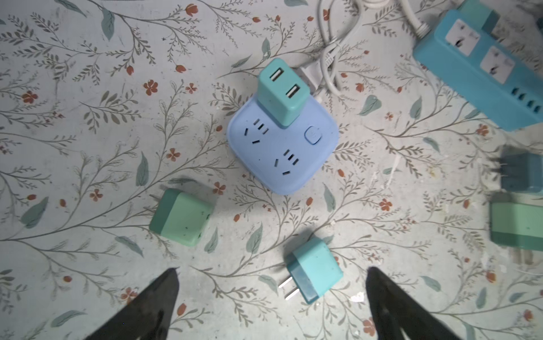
<question>Give the teal plug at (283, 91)'s coordinates in the camera frame, in centimetres, with axes x right, y down, z forward.</question>
<answer>0.9, -5.8, 15.1</answer>
<question>Suppose the camera sits at the origin with axes x right, y down, z forward. Where, in centimetres, is the blue cube socket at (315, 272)?</question>
<answer>4.2, 9.1, 18.3</answer>
